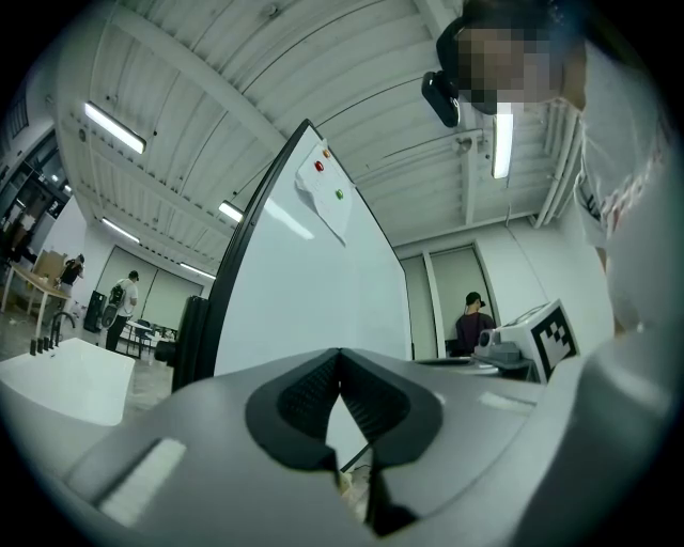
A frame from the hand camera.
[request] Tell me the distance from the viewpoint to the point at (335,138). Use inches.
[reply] approx. 51.5 inches
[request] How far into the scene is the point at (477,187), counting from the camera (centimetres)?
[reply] approx. 153.2 centimetres
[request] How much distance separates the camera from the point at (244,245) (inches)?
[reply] approx. 7.0 inches
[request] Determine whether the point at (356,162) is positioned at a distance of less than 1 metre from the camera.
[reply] no
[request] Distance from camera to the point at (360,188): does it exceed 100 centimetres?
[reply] yes
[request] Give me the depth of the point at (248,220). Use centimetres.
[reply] approx. 18.7 centimetres
